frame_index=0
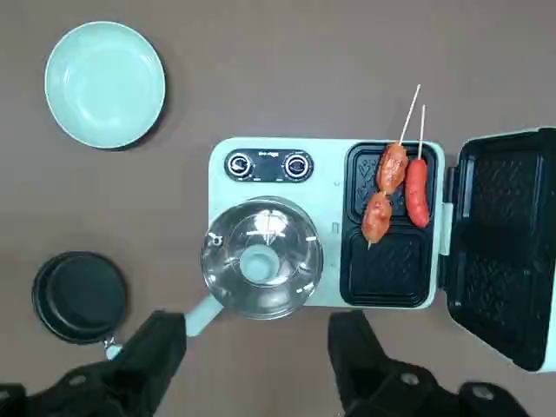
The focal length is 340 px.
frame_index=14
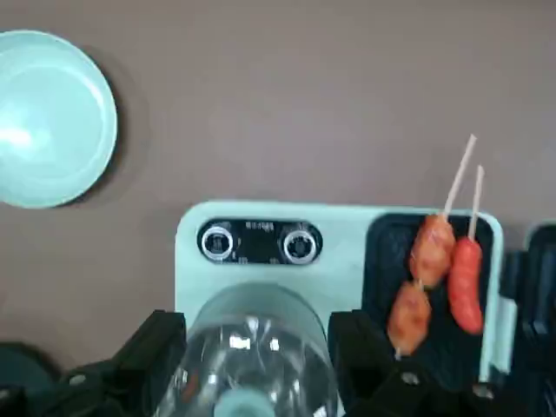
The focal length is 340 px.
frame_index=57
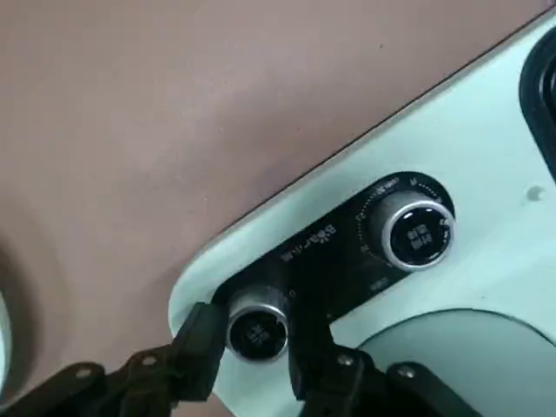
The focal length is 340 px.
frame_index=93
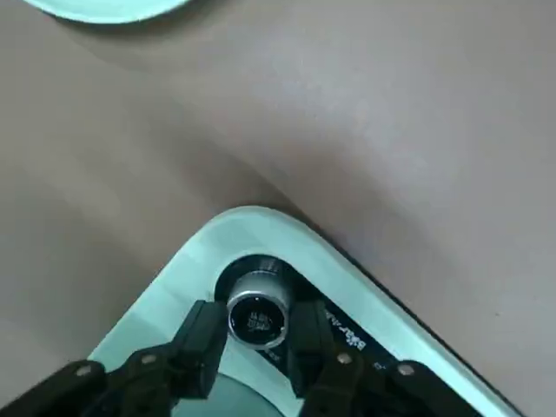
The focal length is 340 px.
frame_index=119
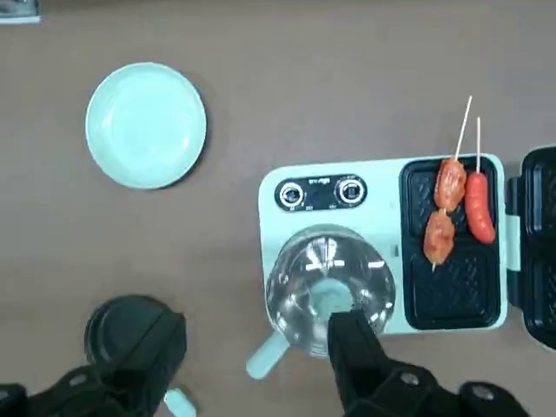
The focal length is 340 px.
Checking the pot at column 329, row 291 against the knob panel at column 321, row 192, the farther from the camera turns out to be the knob panel.
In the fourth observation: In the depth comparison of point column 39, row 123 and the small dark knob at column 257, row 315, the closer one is the small dark knob at column 257, row 315.
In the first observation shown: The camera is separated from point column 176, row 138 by 0.56 m.
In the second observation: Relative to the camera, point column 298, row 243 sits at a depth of 0.34 m.
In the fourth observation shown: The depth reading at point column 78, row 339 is 0.26 m.
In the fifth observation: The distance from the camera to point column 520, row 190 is 0.45 m.
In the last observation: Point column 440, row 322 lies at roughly 0.49 m from the camera.
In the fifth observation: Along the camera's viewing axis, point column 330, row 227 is 0.45 m out.
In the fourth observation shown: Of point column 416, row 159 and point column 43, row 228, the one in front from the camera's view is point column 416, row 159.
